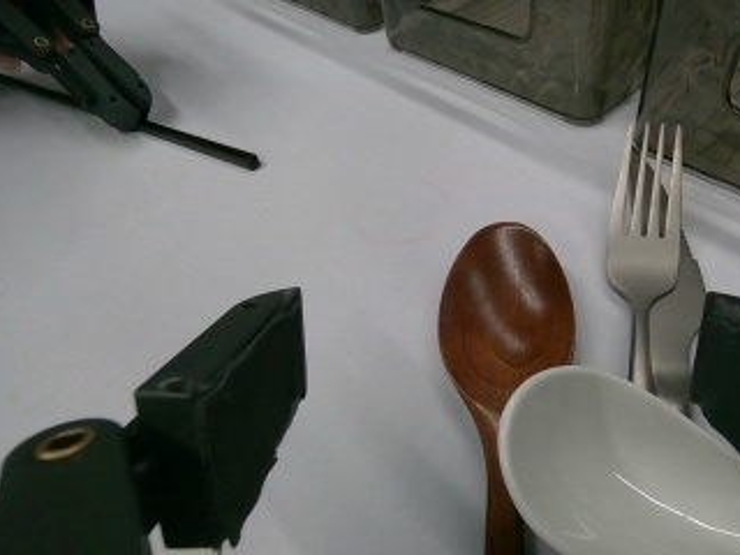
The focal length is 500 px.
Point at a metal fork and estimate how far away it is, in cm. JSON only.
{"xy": [644, 243], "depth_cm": 17.0}
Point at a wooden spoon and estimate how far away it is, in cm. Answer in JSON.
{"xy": [505, 311], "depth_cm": 15.0}
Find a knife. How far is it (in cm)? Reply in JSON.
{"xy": [674, 315], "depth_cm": 15.4}
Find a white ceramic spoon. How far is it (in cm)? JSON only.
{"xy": [627, 484], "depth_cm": 11.2}
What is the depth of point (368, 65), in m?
0.289
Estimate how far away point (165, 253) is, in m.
0.203
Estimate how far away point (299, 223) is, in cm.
20.7
